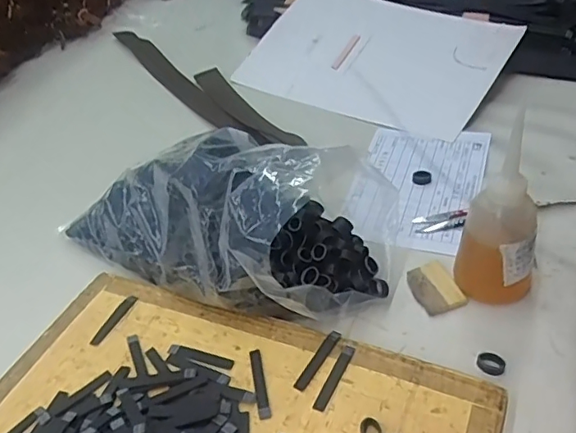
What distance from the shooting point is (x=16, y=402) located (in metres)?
0.439

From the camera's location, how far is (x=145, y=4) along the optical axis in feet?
3.683

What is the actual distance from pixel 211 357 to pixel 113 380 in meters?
0.081

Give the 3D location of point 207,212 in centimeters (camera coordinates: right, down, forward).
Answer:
(-6.3, -0.3, 42.4)

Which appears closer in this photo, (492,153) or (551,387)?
(551,387)

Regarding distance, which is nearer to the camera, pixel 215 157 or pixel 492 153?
pixel 215 157

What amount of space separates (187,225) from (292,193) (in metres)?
0.123

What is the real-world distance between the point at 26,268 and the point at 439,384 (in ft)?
1.572

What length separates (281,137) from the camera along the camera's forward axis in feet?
2.266

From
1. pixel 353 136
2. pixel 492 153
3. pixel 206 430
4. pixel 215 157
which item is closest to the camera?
pixel 206 430

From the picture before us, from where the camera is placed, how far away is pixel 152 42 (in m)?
0.988

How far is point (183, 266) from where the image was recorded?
18.46 inches

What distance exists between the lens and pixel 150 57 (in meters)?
0.929

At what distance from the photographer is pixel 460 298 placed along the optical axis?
0.470 m

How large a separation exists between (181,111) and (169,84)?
0.078 meters

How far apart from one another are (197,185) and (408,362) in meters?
0.218

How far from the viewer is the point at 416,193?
59.5 cm

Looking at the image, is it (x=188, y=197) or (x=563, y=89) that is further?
(x=563, y=89)

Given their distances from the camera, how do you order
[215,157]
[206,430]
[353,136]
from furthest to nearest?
[353,136]
[215,157]
[206,430]

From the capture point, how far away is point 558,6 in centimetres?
82.5

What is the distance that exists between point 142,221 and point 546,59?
2.011 ft

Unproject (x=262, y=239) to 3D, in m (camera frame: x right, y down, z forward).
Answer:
(-0.017, 0.015, 0.359)

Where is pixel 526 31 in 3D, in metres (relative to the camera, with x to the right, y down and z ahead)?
(0.345, -0.267, 0.774)
